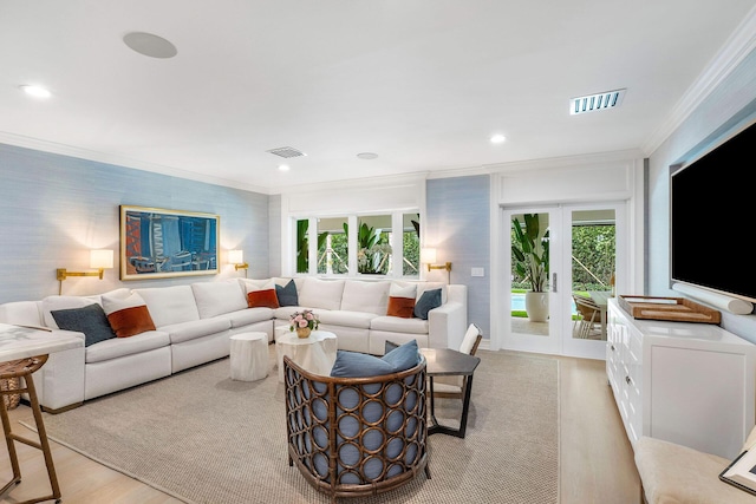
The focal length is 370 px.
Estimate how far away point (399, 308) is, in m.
4.906
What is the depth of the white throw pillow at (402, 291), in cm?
505.1
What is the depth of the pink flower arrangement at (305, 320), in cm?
388.1
